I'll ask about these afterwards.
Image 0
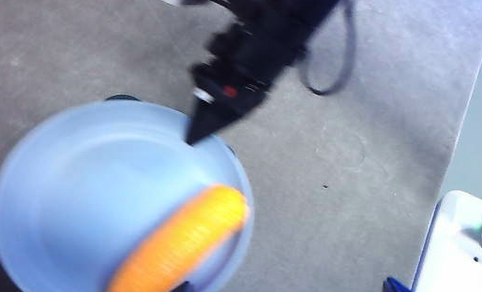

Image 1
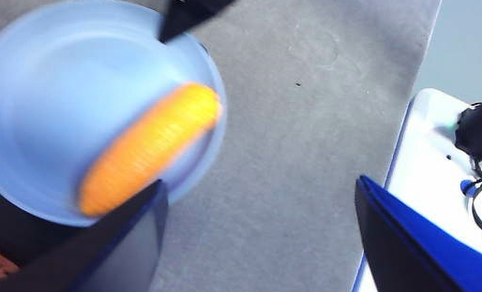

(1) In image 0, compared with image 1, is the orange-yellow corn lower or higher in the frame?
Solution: lower
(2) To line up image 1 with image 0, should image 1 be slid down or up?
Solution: down
